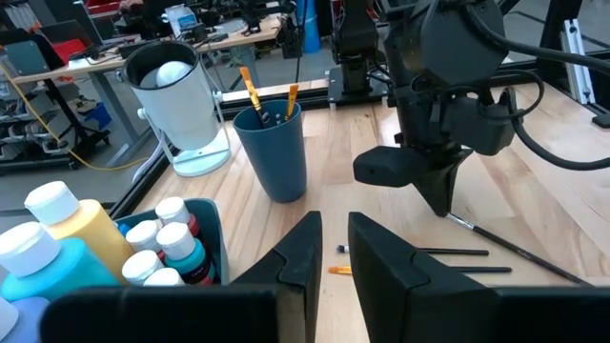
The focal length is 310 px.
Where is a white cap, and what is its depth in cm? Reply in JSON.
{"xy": [30, 249], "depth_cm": 18.8}
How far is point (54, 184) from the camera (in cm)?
23.6
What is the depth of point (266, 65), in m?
3.807
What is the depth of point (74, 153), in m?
2.458
